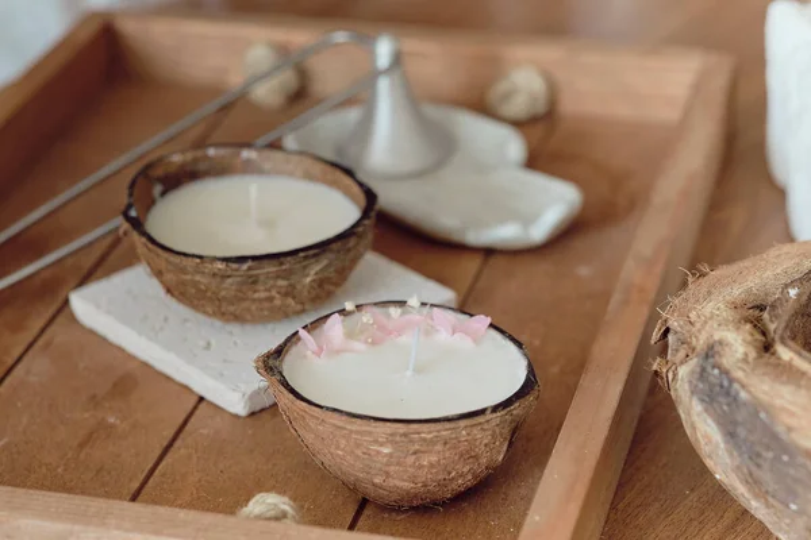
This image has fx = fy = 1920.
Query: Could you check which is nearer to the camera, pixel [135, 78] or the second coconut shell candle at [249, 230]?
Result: the second coconut shell candle at [249, 230]
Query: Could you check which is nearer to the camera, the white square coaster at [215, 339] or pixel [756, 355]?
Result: pixel [756, 355]
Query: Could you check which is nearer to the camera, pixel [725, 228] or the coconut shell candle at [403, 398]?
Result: the coconut shell candle at [403, 398]
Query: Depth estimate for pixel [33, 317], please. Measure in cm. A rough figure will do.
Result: approximately 77 centimeters
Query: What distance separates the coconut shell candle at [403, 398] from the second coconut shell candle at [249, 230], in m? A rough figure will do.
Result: approximately 0.14 meters
